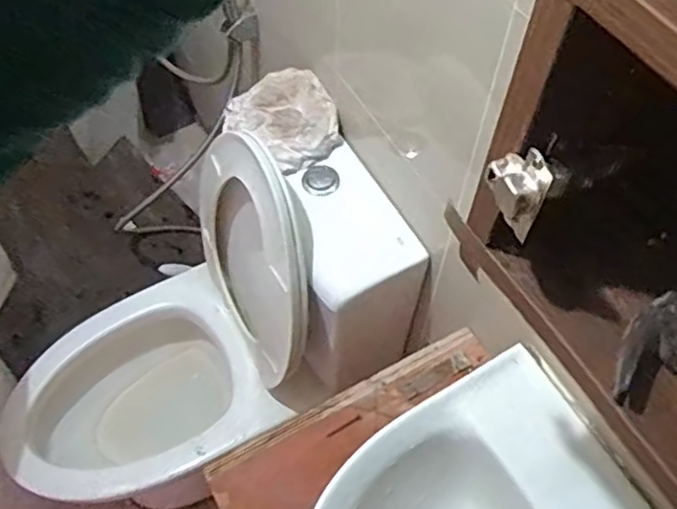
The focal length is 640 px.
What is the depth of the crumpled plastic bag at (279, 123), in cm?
99.5
